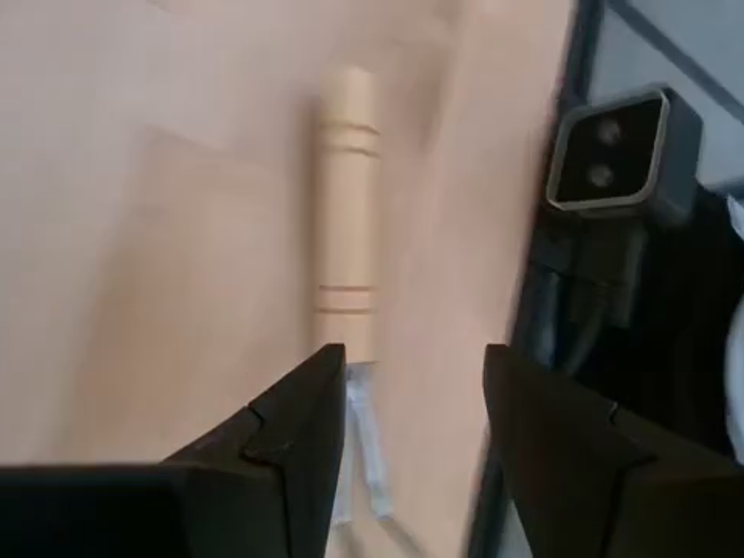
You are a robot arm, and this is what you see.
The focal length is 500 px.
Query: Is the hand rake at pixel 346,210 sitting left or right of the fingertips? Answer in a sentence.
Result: To grasp the hand rake at pixel 346,210, the jaws have to slide left.
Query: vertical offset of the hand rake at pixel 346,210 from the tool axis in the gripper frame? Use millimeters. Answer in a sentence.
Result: For the arm to point straight at the hand rake at pixel 346,210, its up/down shift in the gripper's frame is 22 mm up.
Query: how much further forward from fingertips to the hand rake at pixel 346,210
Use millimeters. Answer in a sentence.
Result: Depth-wise, along the approach, the hand rake at pixel 346,210 lies in front of the fingers by 65 mm.
